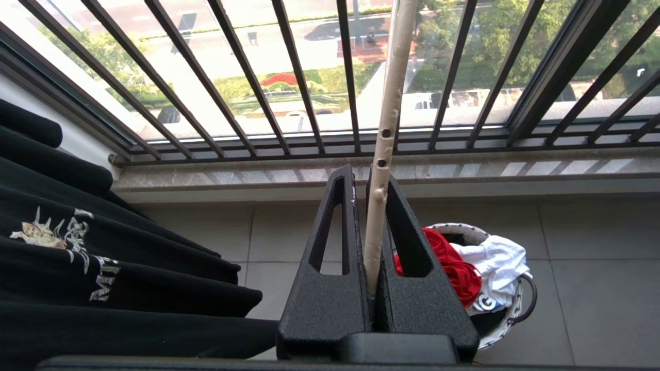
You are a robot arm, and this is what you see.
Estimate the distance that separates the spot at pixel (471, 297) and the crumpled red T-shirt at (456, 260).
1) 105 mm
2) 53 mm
1
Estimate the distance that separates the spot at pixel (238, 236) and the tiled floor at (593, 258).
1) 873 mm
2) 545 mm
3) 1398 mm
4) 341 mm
3
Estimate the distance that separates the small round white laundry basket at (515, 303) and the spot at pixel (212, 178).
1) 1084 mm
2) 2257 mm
1
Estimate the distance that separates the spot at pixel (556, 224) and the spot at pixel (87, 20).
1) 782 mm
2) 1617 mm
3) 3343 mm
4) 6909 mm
2
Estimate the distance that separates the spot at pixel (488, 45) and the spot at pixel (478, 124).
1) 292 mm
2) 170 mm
1
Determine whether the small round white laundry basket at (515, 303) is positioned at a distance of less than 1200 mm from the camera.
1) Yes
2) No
1
